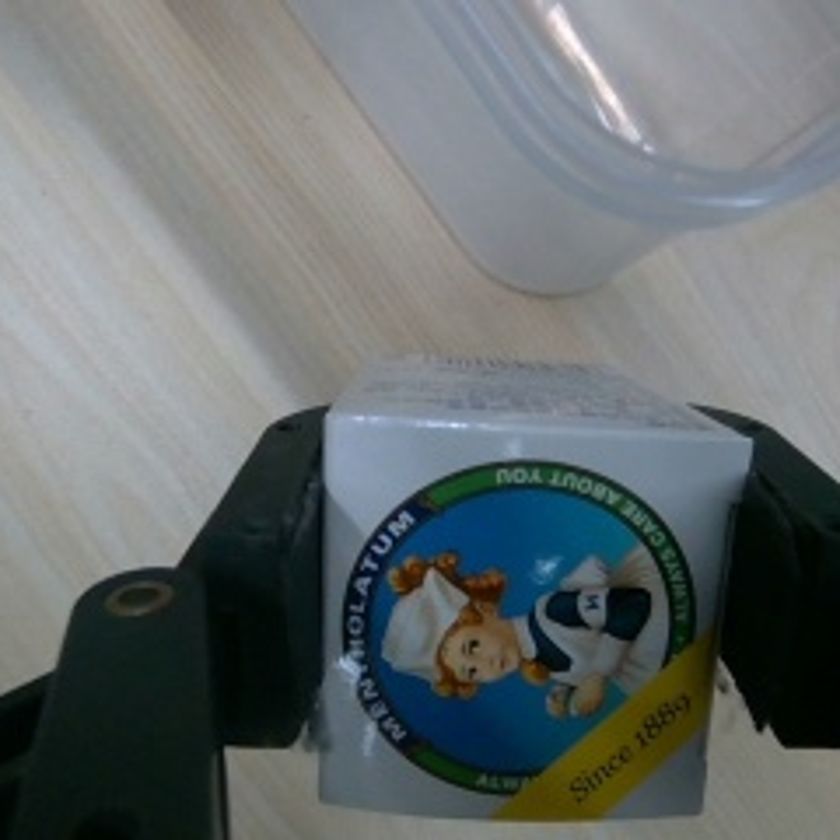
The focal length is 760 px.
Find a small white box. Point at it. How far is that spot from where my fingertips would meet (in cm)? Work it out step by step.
Where the fingertips would meet: pixel (507, 463), depth ≈ 11.2 cm
Small white box: pixel (533, 484), depth ≈ 7.9 cm
Ahead = object depth − fingertip depth = 7.9 − 11.2 = -3.3 cm
Right of the fingertips ≈ 0.0 cm
Down from the fingertips ≈ 0.0 cm
Total distance = √(ahead² + right² + down²) = √((-3.3)² + 0.0² + 0.0²) = 3.3 cm
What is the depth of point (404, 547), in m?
0.080
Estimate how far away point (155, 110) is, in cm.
20.0
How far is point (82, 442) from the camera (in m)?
0.196
